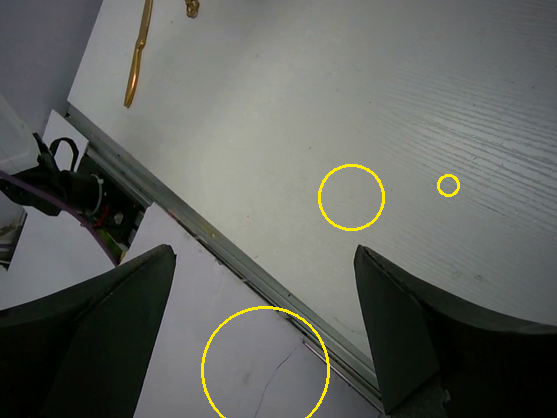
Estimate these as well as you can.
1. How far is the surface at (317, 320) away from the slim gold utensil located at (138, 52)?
0.506 metres.
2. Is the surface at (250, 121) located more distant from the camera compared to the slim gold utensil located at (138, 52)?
No.
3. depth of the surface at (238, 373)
0.364 metres.
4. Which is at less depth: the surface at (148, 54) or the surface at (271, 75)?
The surface at (271, 75).
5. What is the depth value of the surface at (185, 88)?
0.474 metres.
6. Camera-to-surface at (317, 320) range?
0.323 metres.
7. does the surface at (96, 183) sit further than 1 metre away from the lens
No.
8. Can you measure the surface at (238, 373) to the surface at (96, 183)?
0.362 metres.
